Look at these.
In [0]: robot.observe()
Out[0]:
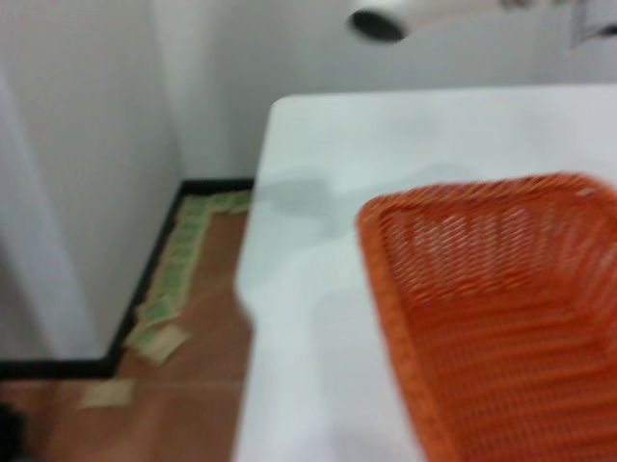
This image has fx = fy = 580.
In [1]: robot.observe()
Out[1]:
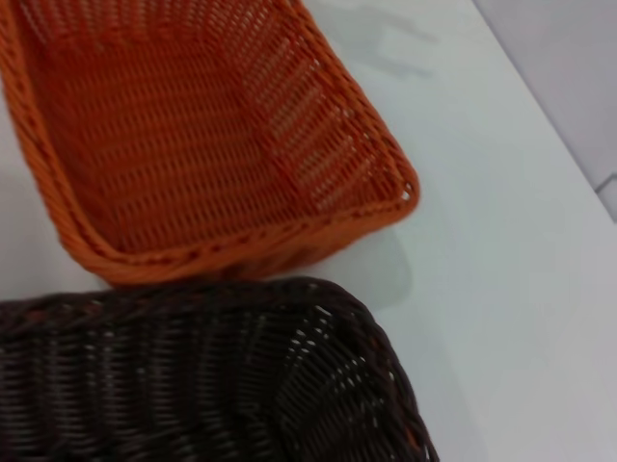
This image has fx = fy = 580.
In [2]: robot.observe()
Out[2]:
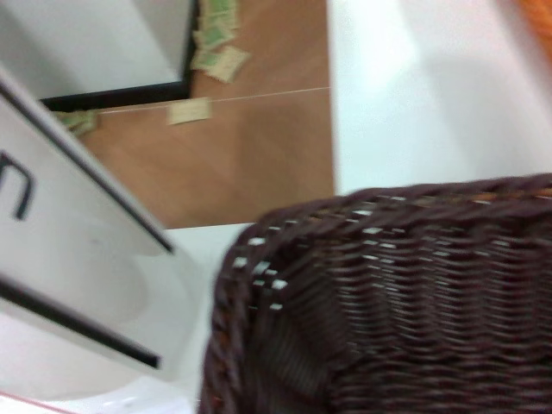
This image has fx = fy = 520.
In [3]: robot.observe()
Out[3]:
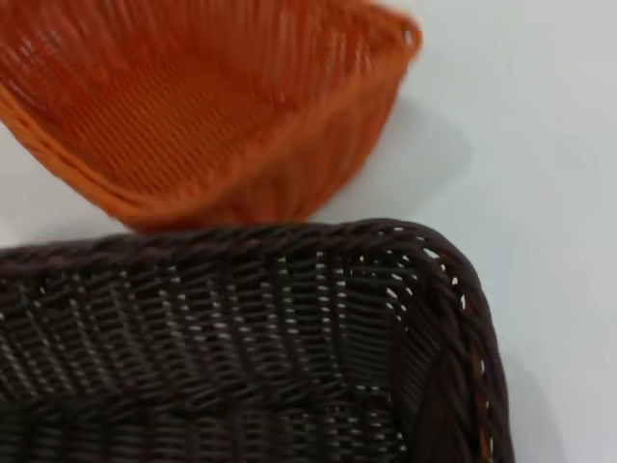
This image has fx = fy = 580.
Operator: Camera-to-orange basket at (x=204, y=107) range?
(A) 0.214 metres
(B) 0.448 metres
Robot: B
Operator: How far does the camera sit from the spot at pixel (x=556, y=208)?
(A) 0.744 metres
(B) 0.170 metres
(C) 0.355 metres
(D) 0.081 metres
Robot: C
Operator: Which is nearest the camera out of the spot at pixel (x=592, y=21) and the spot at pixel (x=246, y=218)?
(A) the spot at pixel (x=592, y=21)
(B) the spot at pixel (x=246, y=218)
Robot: B
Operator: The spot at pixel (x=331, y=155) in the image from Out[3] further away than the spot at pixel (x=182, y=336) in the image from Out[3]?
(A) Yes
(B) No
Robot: A
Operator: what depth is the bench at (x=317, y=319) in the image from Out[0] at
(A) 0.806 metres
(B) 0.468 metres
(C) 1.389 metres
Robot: B
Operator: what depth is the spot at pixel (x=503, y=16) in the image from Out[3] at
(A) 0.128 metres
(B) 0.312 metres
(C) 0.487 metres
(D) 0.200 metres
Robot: C
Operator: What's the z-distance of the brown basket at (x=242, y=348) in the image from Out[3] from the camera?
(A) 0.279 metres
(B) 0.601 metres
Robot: A
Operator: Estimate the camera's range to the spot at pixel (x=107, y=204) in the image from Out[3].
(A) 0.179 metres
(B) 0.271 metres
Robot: B
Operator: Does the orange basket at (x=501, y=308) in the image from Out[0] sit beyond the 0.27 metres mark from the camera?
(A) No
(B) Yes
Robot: B
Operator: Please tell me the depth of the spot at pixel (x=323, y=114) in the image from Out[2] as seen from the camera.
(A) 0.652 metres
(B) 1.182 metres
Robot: B
